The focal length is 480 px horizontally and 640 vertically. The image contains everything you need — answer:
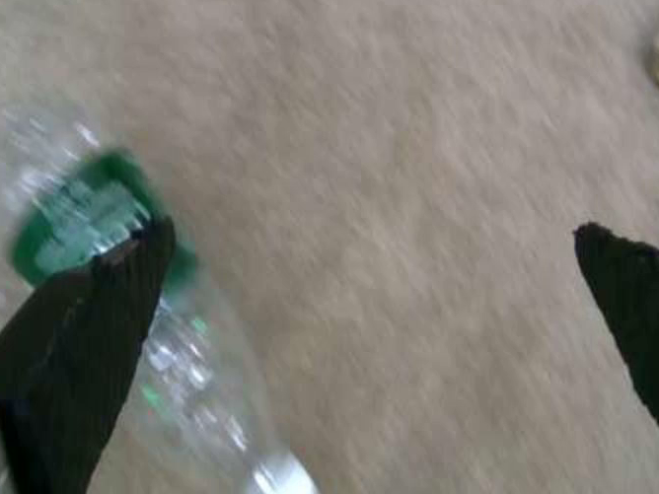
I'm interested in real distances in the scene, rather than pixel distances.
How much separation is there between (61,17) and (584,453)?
34.2 centimetres

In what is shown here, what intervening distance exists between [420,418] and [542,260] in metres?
0.114

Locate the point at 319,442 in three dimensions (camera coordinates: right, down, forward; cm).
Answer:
(-0.5, 7.2, 23.8)

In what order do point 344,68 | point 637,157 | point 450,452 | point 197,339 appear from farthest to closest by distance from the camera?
point 637,157
point 344,68
point 450,452
point 197,339

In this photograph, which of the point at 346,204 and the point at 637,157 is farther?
the point at 637,157

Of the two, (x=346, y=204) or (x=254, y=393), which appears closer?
(x=254, y=393)

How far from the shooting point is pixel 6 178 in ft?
0.757

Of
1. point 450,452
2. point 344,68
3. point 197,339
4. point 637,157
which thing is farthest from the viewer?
point 637,157

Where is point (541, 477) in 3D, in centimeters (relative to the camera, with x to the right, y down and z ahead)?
(11.7, 9.6, 26.4)

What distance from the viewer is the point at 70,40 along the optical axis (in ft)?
0.835

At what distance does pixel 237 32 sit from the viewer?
0.281m

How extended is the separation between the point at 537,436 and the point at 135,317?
240 mm

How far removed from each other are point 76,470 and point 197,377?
12.8cm

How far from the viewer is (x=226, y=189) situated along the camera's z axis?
10.12 inches

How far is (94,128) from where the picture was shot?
0.809 ft

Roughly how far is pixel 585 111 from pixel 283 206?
0.228m

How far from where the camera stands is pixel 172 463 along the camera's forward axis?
0.722 feet

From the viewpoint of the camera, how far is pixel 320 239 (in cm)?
26.4

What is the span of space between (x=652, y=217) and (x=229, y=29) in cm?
30.1

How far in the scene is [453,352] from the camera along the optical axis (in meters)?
0.268

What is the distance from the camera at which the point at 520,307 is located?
11.26 inches

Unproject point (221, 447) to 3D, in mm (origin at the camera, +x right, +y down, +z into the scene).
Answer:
(-47, 65, 211)

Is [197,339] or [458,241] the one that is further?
[458,241]
